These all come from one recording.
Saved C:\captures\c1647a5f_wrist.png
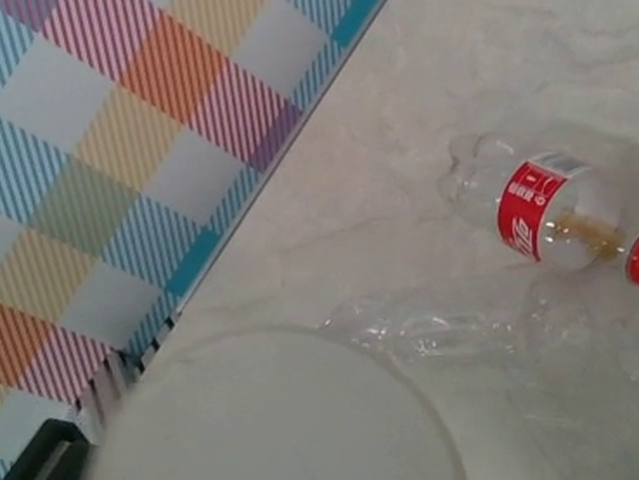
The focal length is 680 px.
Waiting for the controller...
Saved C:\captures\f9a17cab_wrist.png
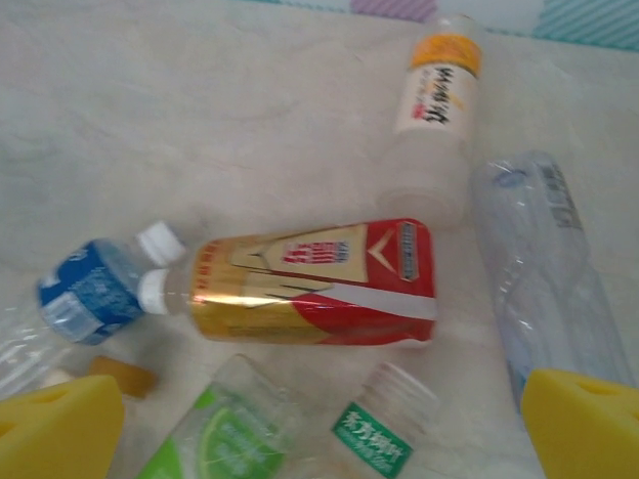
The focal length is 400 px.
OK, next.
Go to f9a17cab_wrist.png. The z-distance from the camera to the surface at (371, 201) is 0.304 meters.
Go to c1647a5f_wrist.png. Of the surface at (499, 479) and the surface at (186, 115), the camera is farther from the surface at (186, 115).
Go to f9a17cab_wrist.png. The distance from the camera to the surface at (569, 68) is 0.323 meters.
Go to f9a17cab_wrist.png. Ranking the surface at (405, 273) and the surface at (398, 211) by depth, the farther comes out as the surface at (398, 211).
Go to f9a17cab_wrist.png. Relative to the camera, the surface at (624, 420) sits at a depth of 0.067 meters.
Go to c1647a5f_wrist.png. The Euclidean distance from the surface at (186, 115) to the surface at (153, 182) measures 0.081 meters.
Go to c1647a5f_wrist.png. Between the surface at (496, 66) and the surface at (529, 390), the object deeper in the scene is the surface at (496, 66).
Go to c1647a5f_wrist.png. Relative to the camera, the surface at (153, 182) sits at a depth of 0.729 meters.
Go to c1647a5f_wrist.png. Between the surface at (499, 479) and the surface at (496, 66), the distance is 0.299 meters.
